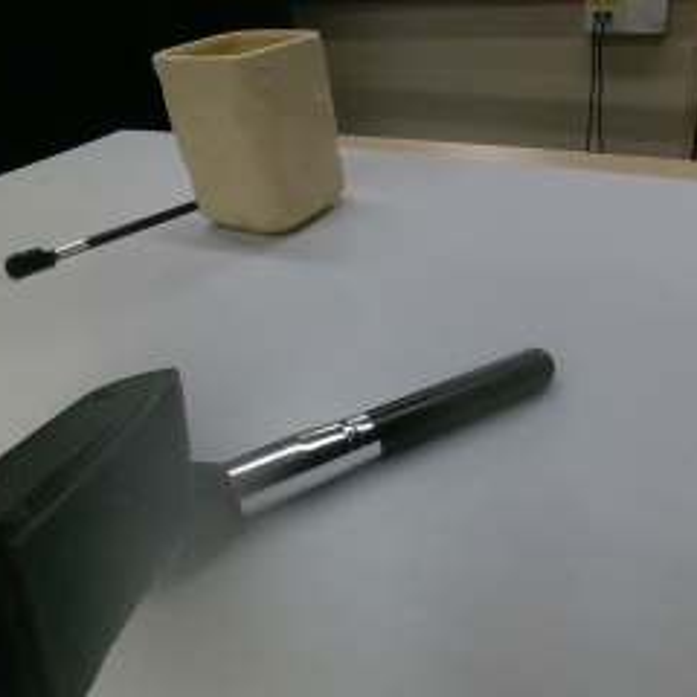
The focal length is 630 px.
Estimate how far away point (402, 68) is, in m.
1.610
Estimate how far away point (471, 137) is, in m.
1.623
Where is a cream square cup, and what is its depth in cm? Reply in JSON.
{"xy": [245, 79], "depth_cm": 34.6}
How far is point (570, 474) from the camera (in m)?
0.213
